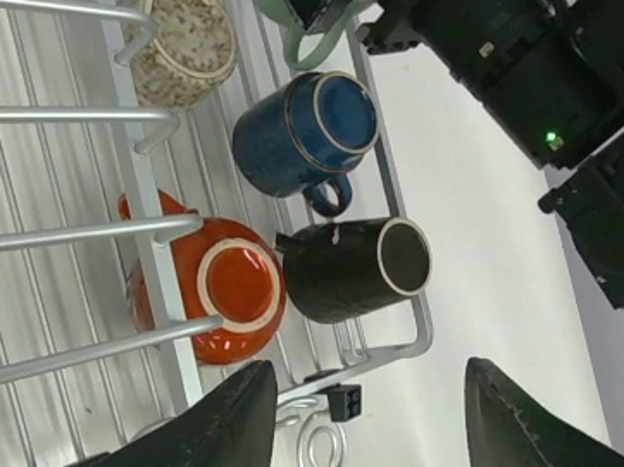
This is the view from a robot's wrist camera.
Would a leftward move of the gripper carry it away from the dark blue cup @ [299, 142]?
No.

Should the robot move its gripper left or right to get away from the beige speckled cup @ [188, 61]?
Right.

In the image, to move the dark blue cup @ [299, 142] to the beige speckled cup @ [188, 61], is the direction down or up?
Up.

